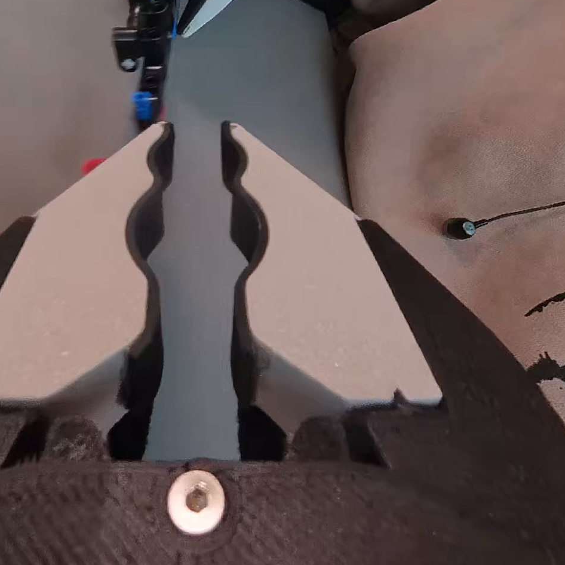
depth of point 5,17 Around 14.0 cm.
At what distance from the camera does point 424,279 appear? Around 9.0 cm.
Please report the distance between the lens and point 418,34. Around 31.3 cm.
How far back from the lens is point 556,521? Around 6.6 cm.
